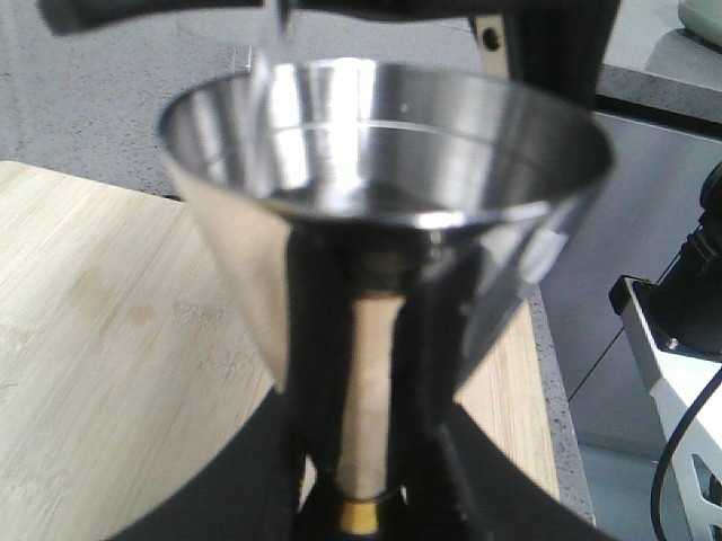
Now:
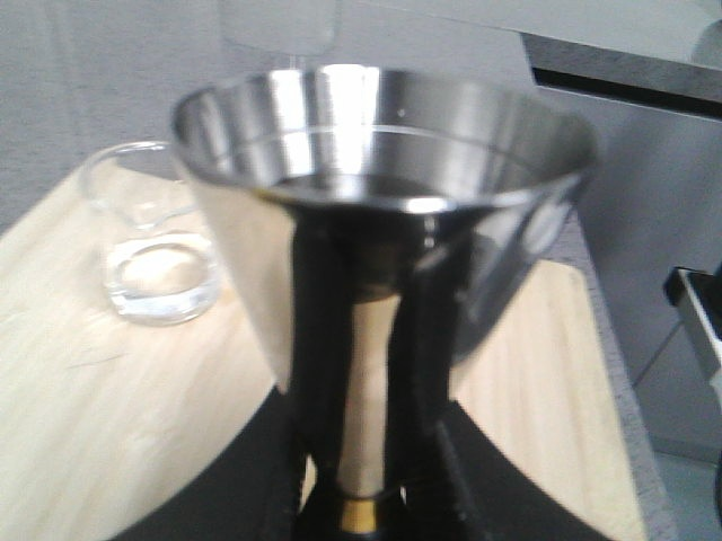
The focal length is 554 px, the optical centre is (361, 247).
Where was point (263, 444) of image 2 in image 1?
on the gripper
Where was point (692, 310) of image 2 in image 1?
[636, 319]
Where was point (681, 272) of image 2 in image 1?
[627, 280]
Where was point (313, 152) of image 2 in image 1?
moved
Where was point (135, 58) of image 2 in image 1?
[70, 43]
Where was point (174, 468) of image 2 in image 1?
[64, 511]
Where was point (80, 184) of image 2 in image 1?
out of view
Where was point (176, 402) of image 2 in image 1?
[73, 436]
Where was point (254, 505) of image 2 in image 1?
on the gripper
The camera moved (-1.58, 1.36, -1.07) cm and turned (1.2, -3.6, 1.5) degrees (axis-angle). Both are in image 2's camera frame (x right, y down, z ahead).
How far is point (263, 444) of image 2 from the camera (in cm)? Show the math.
Same point in image 1: it moves with the camera, so can't triangulate
Depth by eye ~ 7.5 cm
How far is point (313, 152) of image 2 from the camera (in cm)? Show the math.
Same point in image 1: it moved, so can't triangulate
Depth by eye ~ 11.2 cm
